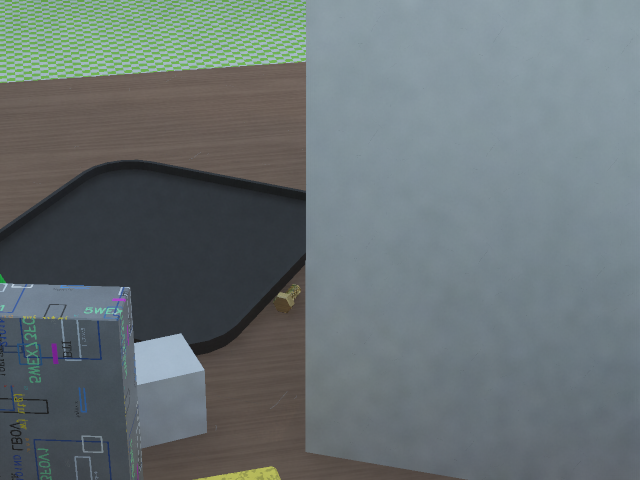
the cube at (169, 390) z distance from camera	94.2 centimeters
the bolt at (286, 299) z distance from camera	111.7 centimeters
the tray at (165, 245) z distance from camera	122.6 centimeters
the spot at pixel (118, 469) z distance from camera	83.0 centimeters
the spot at pixel (300, 192) z distance from camera	131.0 centimeters
the spot at pixel (70, 232) z distance from camera	124.8 centimeters
